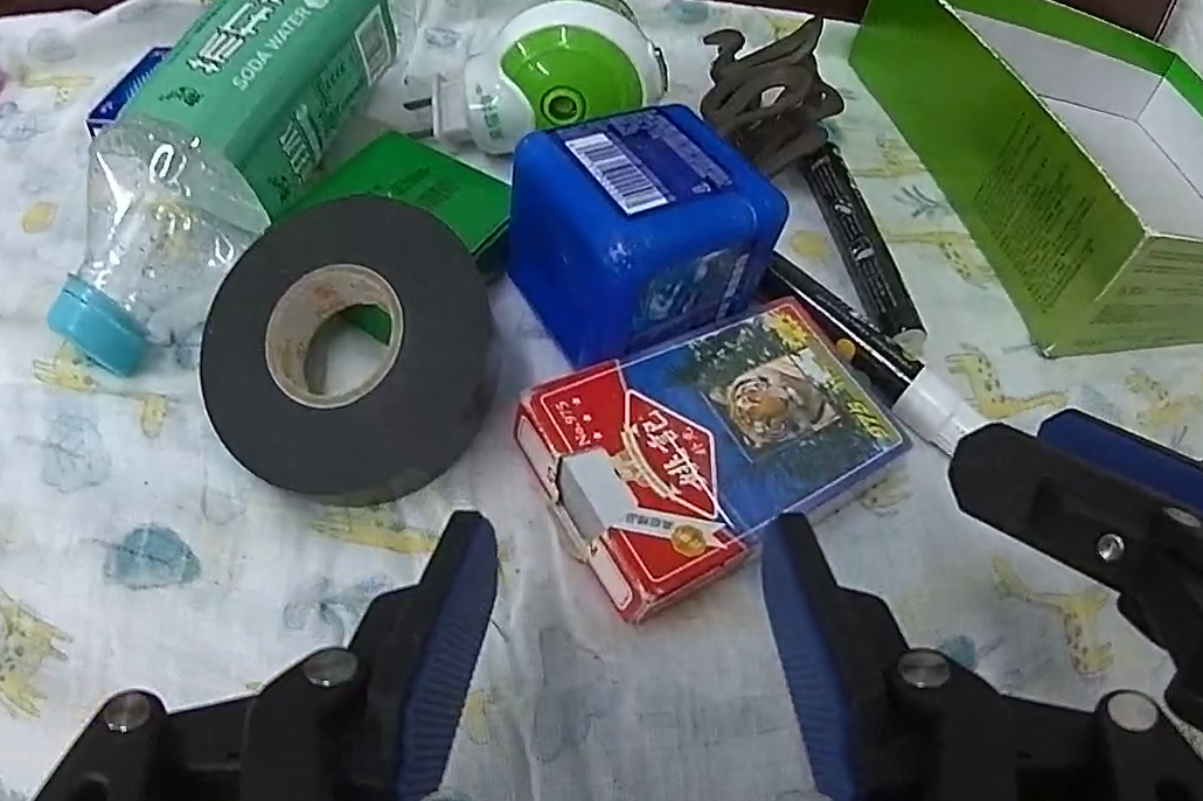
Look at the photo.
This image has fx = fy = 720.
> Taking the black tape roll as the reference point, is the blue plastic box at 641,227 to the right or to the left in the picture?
right
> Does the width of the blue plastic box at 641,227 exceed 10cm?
nope
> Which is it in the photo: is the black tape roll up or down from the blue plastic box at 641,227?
down
